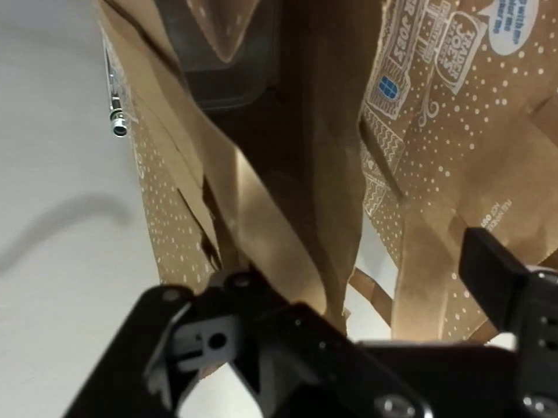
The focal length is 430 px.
So how far away from us is the spot at column 475, row 45 in this picture?
Estimated at 0.318 m.
Is the separation between the spot at column 279, row 265 and the camera under 0.22 m? (yes/no)
yes
What's the camera depth reading for the spot at column 300, row 359?
About 0.084 m from the camera.
How far away from the viewer does the spot at column 496, row 137 sit?
Around 0.309 m.
